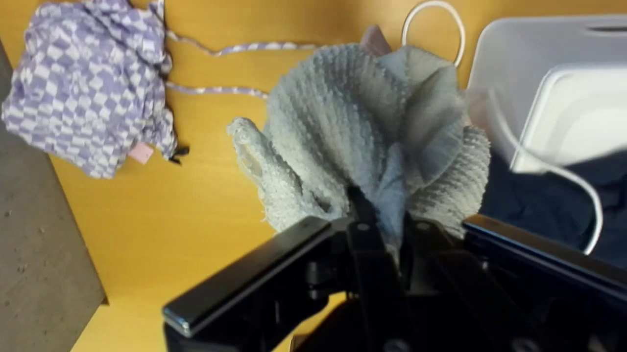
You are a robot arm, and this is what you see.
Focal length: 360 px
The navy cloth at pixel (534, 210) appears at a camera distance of 40.7 cm.
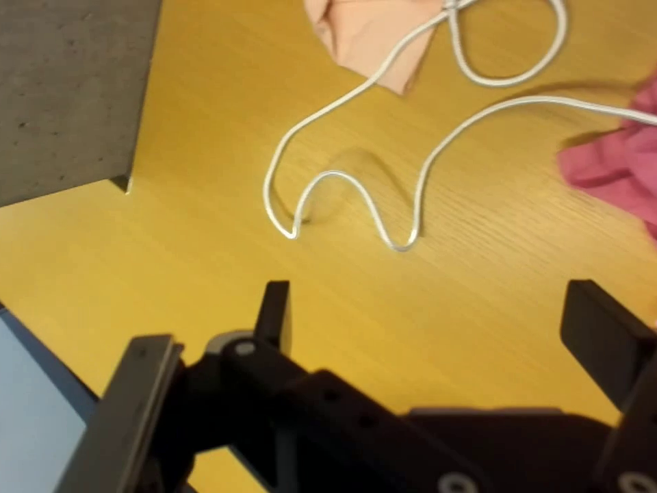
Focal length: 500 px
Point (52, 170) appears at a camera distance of 58.7 cm.
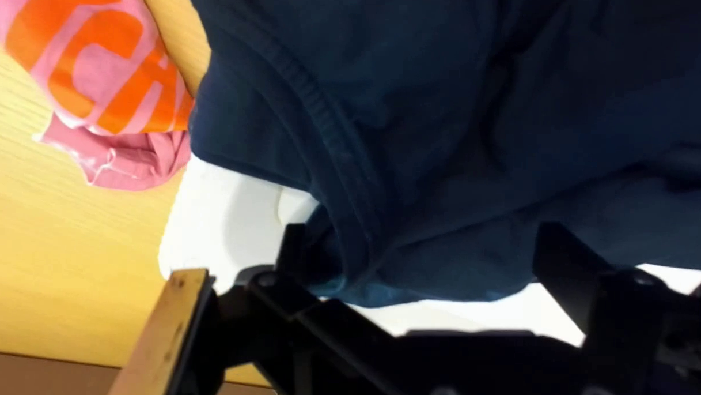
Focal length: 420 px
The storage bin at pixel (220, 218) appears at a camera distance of 20.2 cm.
